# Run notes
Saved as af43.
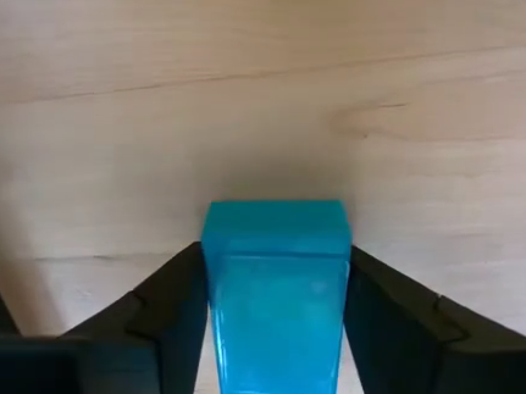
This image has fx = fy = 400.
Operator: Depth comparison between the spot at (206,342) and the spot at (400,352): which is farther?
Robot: spot at (206,342)
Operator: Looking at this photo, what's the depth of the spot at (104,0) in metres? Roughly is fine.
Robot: 0.08
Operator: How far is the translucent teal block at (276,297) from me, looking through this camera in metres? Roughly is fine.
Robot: 0.10
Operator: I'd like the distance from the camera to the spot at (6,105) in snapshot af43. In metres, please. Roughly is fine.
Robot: 0.09
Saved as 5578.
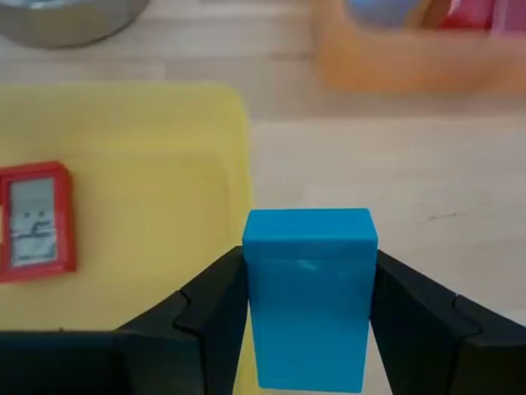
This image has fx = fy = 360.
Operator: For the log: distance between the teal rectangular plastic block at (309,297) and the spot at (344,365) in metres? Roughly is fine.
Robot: 0.03
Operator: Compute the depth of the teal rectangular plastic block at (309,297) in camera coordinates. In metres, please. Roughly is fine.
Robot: 0.10
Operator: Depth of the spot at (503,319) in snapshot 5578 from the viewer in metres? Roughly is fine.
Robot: 0.06
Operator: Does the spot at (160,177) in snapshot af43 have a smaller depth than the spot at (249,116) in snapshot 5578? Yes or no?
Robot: yes
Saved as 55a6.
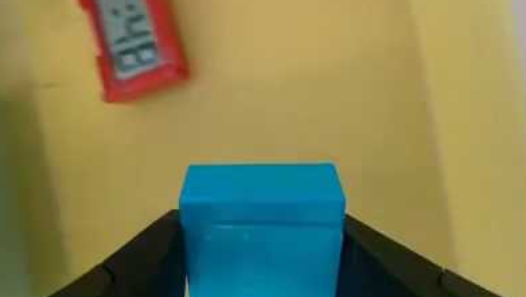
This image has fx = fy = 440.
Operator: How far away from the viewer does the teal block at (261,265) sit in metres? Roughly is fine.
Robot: 0.10
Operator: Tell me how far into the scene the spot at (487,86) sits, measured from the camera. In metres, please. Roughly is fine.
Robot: 0.16
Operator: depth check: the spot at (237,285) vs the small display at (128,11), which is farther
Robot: small display at (128,11)
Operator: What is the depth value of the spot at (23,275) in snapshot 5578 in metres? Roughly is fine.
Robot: 0.18
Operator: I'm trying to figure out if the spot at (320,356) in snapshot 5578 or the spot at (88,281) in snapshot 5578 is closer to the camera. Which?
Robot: spot at (320,356) in snapshot 5578
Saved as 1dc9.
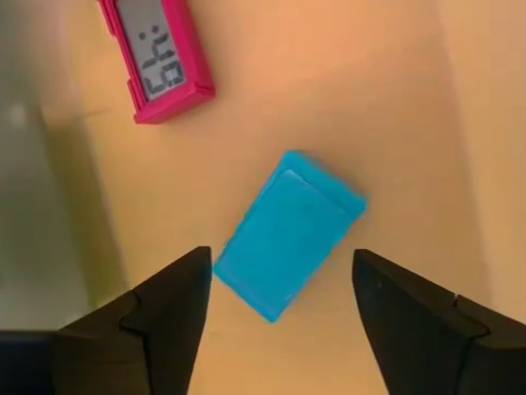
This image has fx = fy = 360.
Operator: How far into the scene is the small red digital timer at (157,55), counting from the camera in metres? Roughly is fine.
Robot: 0.15
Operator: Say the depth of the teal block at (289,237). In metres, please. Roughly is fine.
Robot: 0.13
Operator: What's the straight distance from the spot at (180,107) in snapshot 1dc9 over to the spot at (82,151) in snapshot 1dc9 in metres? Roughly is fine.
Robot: 0.07
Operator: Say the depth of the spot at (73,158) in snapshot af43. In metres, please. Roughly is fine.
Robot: 0.10
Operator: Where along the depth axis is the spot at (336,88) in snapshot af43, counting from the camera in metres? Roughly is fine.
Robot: 0.09
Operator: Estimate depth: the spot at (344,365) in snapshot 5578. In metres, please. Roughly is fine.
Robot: 0.11
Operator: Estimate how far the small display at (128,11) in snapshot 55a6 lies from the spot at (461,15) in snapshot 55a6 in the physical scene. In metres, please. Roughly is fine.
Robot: 0.12
